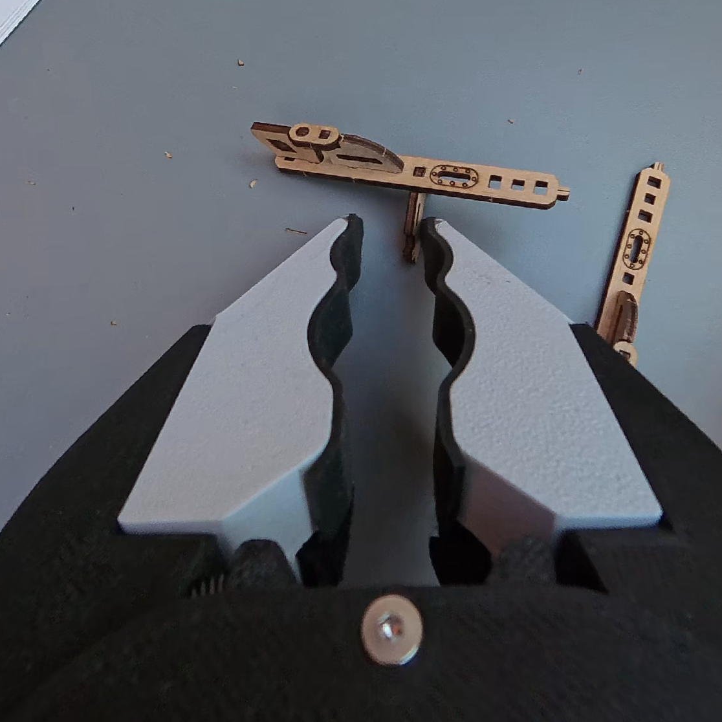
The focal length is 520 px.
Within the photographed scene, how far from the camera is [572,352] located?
0.09 metres

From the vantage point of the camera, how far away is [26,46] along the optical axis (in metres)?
0.15

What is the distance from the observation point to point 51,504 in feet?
0.24

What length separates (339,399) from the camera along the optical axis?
0.08 metres

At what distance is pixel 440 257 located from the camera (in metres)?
0.12

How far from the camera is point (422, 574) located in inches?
5.80

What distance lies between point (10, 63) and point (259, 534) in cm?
16.9

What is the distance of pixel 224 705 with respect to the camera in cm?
5.3

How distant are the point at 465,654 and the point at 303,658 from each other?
15 millimetres

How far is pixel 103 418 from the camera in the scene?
0.272 ft

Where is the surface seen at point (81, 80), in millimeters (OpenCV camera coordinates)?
(-85, -88, 154)

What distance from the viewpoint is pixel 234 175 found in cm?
15.3

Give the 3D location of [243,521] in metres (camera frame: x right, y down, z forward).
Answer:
(-0.014, 0.018, 0.070)

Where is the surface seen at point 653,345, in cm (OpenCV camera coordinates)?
(8.8, -0.6, 15.0)
